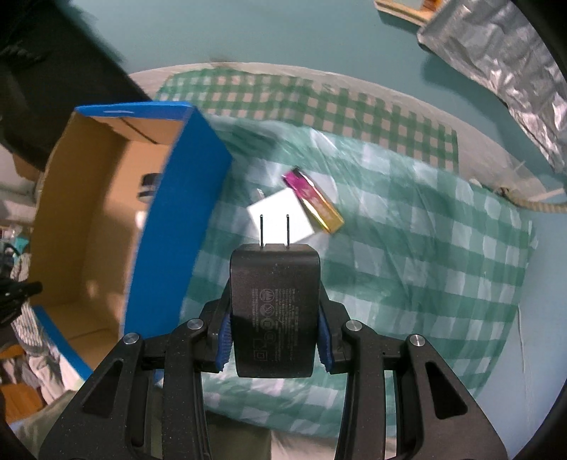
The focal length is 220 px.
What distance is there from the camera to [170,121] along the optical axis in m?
0.17

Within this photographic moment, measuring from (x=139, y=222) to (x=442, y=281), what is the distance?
0.36 m

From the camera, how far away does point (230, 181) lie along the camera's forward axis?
241 mm

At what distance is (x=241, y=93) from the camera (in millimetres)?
623

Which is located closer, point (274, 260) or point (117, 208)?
point (274, 260)

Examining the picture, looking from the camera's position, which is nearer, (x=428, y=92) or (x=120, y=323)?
(x=120, y=323)

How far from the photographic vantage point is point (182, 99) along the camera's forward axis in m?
0.66

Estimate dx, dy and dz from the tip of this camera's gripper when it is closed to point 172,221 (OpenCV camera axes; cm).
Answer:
(-8.5, -4.3, 3.7)

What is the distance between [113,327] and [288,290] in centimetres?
31.7

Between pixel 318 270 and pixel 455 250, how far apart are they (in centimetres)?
23.1

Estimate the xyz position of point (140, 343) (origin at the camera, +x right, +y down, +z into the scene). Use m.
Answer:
(-0.051, 0.043, 0.063)

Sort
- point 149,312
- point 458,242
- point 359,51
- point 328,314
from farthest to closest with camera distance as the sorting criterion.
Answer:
point 359,51 > point 458,242 > point 149,312 > point 328,314

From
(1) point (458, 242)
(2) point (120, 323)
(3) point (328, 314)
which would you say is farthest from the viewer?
(2) point (120, 323)

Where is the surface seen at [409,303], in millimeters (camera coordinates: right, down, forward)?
(151, 84, 201)

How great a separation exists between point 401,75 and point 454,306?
0.60 metres

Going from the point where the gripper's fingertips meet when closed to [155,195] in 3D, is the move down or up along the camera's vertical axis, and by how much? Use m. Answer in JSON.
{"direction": "up", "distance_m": 0.060}

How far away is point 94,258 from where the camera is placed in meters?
0.25

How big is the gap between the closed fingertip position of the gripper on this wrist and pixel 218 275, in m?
0.12

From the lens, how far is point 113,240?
0.828 ft

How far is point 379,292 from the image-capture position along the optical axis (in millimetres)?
208

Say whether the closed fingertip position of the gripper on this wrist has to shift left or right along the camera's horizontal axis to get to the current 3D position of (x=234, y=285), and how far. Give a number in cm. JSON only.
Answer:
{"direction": "left", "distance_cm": 1.8}

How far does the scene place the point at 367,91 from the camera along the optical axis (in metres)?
0.54

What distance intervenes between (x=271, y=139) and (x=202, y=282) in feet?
0.60

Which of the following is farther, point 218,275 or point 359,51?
point 359,51

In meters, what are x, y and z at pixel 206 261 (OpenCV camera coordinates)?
(-0.076, 0.036, 0.234)

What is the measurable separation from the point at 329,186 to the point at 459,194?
0.18 m

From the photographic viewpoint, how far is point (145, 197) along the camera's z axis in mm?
193
